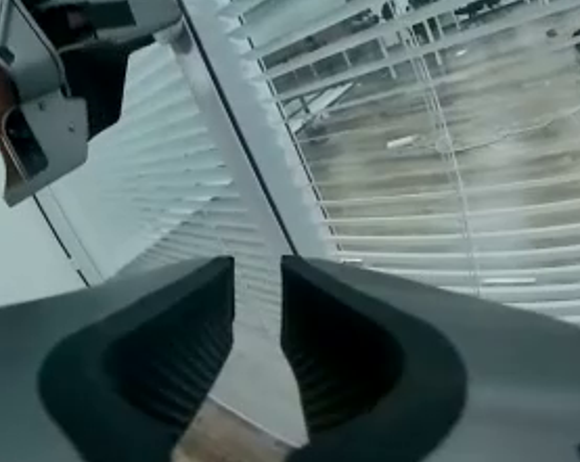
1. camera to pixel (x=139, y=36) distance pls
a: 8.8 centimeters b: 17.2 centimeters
b
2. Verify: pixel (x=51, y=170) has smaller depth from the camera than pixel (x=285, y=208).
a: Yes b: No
a
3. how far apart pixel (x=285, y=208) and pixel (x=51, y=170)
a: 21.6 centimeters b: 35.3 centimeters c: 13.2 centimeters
a
